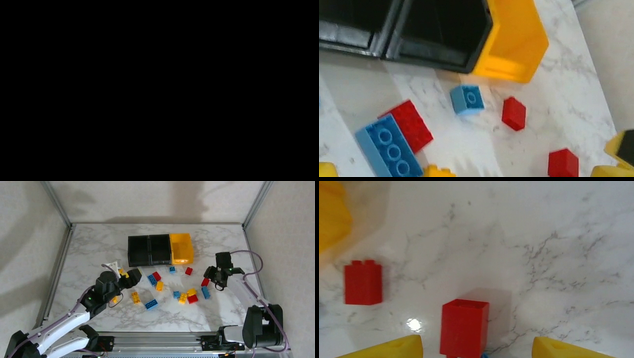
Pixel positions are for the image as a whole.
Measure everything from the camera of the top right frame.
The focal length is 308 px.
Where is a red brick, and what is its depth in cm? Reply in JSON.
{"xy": [411, 125], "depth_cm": 29.2}
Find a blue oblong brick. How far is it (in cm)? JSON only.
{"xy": [389, 152], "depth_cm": 27.7}
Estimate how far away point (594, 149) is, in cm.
57.9
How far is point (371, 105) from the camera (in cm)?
29.7
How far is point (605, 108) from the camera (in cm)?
69.8
